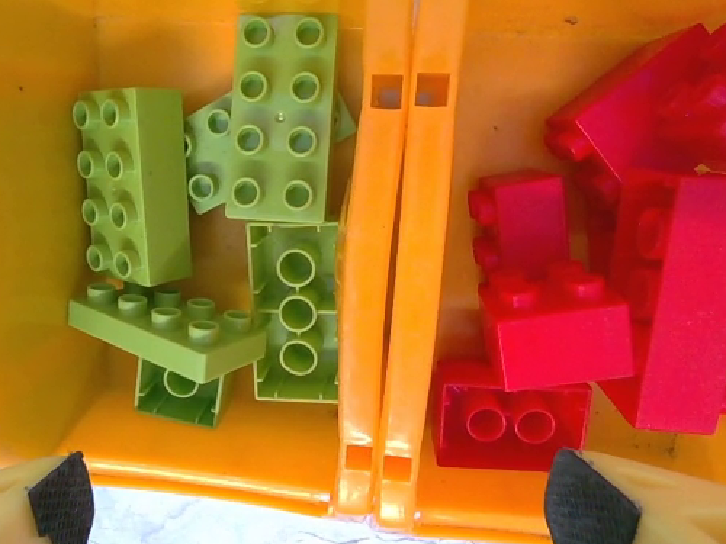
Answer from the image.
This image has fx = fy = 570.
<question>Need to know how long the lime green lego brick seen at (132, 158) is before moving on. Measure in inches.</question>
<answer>2.4 inches.</answer>
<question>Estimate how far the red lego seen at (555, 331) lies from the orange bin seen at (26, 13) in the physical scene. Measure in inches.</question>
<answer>6.6 inches.</answer>
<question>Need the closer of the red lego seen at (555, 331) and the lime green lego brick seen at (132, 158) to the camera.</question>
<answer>The red lego.</answer>
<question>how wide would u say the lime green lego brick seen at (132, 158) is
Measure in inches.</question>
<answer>1.4 inches.</answer>
